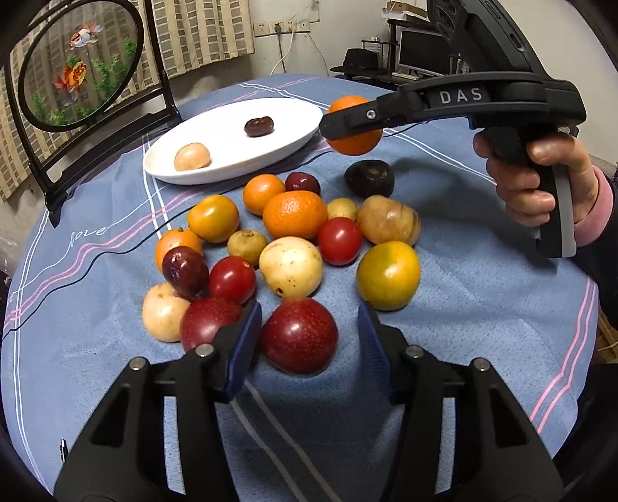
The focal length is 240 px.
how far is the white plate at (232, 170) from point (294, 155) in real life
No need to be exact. 84 millimeters.
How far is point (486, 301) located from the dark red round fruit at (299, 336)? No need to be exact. 129 millimeters.
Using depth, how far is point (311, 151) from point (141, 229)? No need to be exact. 212 millimeters.
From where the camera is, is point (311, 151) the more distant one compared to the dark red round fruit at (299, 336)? Yes.
